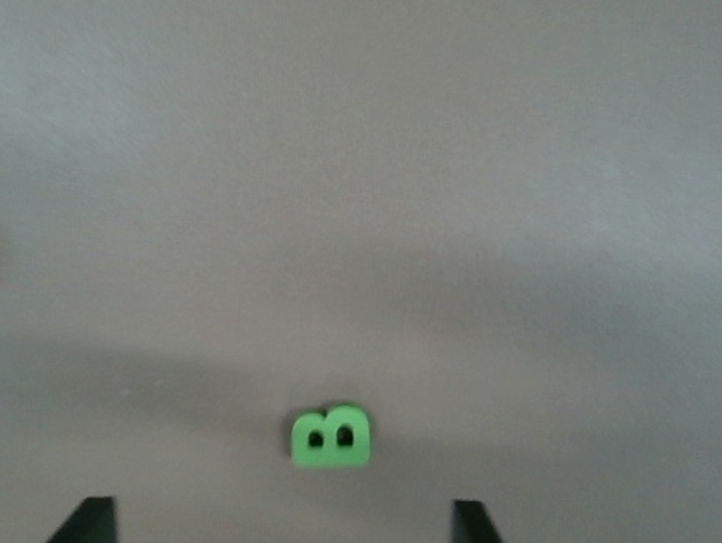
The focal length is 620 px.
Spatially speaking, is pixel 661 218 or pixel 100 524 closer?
pixel 100 524

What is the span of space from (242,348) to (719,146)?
0.204 meters

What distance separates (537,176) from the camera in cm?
24.8

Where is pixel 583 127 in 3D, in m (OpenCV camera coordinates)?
(0.085, -0.055, 0.247)

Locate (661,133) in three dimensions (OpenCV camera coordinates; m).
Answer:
(0.116, -0.053, 0.250)

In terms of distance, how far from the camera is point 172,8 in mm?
230

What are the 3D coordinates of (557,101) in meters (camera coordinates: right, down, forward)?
(0.075, -0.065, 0.246)

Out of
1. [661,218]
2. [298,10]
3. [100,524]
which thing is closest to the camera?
[100,524]

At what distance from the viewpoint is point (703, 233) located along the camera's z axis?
0.841 ft

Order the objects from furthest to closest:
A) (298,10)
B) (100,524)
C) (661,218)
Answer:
(661,218)
(298,10)
(100,524)

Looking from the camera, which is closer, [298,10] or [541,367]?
[298,10]

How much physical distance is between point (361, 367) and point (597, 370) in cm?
9.8

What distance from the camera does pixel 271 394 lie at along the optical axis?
24.9 centimetres

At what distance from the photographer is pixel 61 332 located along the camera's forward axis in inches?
9.43

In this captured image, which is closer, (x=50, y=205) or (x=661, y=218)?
(x=50, y=205)

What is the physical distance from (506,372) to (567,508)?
0.068 m

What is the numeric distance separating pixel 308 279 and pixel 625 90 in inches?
5.58

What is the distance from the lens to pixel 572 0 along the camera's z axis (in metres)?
0.242

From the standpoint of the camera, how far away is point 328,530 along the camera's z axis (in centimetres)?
25.8

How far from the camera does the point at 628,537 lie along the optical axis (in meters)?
0.270

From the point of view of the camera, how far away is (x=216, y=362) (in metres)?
0.246

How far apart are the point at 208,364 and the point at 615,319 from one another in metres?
0.166

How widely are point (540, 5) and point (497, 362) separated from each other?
13.8 centimetres
